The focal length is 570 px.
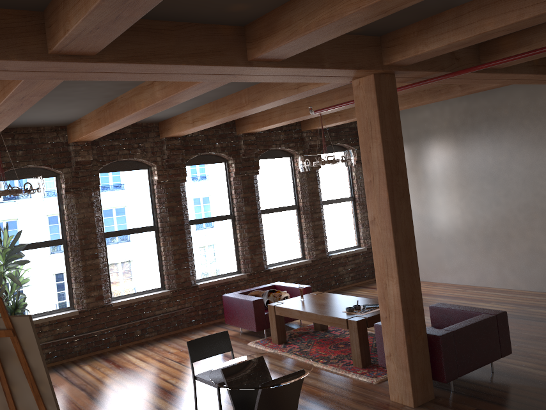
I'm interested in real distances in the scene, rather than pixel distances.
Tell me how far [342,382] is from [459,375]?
4.07 ft

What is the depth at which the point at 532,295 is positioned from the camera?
8983 mm

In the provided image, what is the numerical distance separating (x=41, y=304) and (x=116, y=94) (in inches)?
141

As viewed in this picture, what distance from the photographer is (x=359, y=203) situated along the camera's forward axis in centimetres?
1168

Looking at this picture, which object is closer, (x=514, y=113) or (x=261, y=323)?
(x=261, y=323)

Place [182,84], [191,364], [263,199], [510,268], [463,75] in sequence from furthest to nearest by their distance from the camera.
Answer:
[263,199]
[510,268]
[463,75]
[182,84]
[191,364]

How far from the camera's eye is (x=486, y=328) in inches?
228

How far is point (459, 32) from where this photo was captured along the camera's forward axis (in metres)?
4.41

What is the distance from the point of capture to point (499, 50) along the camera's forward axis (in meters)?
5.74

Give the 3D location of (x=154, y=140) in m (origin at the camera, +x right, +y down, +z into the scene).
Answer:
(-1.90, -1.04, 9.00)

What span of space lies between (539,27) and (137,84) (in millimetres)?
4024

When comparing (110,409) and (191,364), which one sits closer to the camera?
(191,364)

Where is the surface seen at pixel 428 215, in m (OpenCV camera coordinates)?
(2.91, 0.19, 10.78)

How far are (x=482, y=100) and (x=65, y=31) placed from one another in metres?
8.03

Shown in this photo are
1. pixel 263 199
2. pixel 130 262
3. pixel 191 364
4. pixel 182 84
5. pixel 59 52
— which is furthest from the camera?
pixel 263 199

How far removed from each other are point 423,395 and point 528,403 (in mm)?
884

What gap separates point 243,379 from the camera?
3.80 m

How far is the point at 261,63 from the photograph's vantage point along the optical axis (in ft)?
14.1

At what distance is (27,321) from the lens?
3403 mm

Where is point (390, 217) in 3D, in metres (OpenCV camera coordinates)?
(1.08, 0.11, 5.24)

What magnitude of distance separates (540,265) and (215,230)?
529 cm

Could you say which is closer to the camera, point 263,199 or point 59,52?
point 59,52

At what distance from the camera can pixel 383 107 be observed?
525 cm
